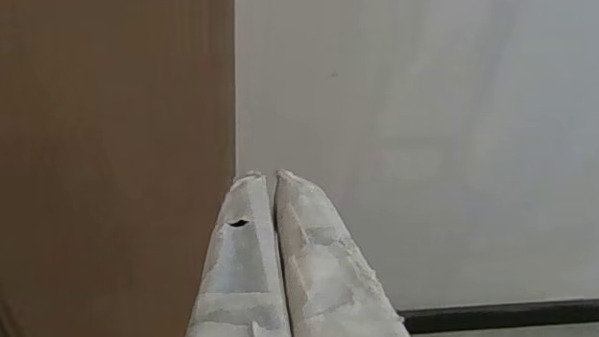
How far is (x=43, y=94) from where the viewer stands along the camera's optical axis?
0.355 metres

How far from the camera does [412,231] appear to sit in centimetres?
75.4

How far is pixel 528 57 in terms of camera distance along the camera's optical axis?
1.967ft

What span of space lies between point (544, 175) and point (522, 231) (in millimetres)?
97

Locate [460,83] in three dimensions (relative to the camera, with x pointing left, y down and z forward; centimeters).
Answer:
(-14.4, -7.6, 60.6)

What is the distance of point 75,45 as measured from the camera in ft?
1.108

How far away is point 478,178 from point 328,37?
0.256 meters

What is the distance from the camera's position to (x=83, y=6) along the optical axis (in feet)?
1.060

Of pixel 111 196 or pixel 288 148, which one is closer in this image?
pixel 111 196

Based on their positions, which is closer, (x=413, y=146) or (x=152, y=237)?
(x=152, y=237)

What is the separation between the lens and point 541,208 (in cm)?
75.6

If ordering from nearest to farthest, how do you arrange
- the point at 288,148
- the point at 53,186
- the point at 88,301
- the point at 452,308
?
the point at 53,186, the point at 88,301, the point at 288,148, the point at 452,308

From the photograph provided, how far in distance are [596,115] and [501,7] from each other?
0.600 ft

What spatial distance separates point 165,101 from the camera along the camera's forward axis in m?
0.372

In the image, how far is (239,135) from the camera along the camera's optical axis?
0.609 m

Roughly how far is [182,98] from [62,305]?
0.235 meters

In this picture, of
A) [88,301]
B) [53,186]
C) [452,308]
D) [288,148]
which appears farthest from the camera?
[452,308]

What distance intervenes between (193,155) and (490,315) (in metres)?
0.641

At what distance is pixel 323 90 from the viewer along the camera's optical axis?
1.928 feet

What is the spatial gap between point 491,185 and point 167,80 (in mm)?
459

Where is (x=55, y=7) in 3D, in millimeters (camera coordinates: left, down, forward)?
(128, -84, 320)

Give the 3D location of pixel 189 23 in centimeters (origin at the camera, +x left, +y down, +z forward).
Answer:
(6.0, -7.8, 34.1)

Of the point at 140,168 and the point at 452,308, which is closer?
the point at 140,168
